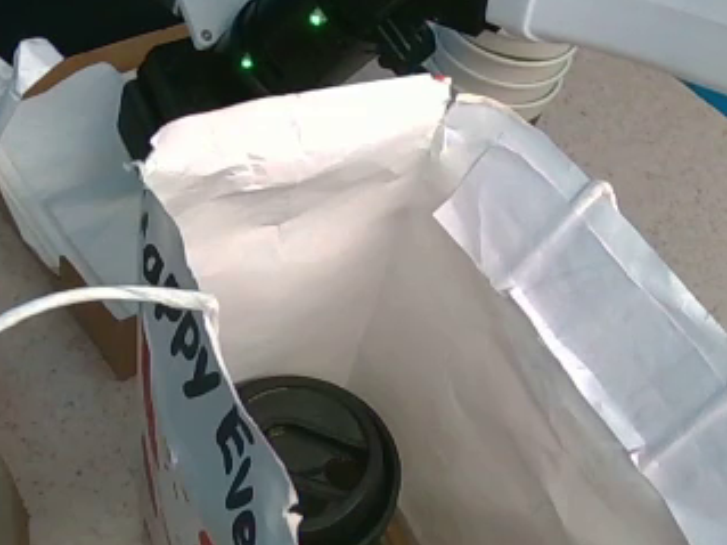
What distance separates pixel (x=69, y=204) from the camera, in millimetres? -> Approximately 527 millimetres
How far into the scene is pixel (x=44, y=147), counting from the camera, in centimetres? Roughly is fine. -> Approximately 55 centimetres
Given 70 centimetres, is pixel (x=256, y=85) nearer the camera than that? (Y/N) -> Y
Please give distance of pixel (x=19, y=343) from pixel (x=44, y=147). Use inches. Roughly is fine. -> Approximately 5 inches
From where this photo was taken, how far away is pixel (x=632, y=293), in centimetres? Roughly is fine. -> Approximately 27 centimetres
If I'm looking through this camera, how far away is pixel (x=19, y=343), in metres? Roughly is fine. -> Approximately 0.51 metres
